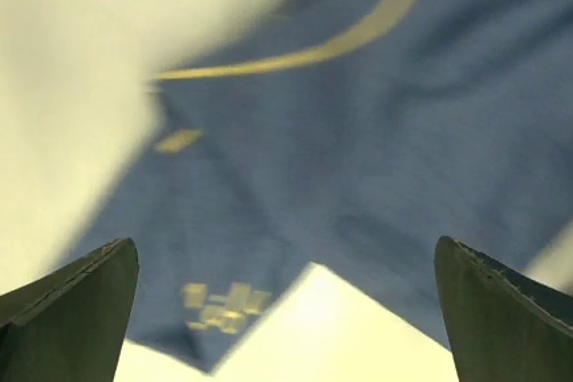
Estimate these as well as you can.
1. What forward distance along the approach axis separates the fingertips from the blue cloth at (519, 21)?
approx. 7.1 inches
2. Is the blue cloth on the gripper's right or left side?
right
